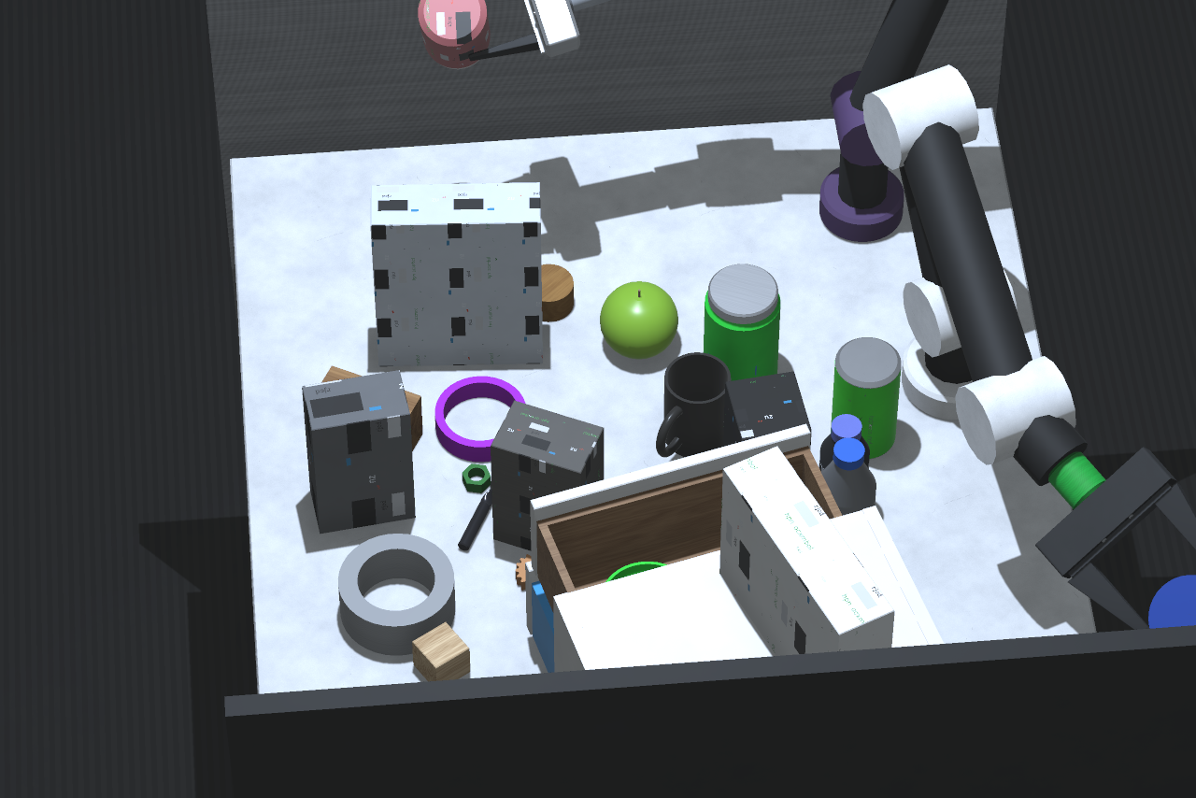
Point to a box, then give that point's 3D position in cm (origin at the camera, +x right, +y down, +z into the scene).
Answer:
(457,274), at (-14.1, -12.5, 455.2)

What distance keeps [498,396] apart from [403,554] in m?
0.247

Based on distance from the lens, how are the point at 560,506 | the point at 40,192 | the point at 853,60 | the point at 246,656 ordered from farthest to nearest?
the point at 40,192 > the point at 246,656 > the point at 853,60 > the point at 560,506

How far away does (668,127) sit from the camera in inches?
193.31

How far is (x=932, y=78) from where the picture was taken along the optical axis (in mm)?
4456

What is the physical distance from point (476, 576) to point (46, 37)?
6.413 feet

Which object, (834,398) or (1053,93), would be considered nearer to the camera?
(834,398)

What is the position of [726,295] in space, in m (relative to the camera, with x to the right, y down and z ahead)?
(0.129, -0.104, 4.549)

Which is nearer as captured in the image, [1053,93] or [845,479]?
[845,479]

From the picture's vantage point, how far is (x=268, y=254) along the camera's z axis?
4760mm

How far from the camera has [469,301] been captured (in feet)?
15.043

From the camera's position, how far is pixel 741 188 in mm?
4819

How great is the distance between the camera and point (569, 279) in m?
4.694

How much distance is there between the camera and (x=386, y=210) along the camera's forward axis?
4.505 metres

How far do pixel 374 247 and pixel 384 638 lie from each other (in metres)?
0.400

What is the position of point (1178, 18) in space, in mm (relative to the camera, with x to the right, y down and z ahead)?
(799, -524, 6236)

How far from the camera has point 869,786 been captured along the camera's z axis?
382.2 centimetres

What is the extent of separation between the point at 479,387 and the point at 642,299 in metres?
0.189
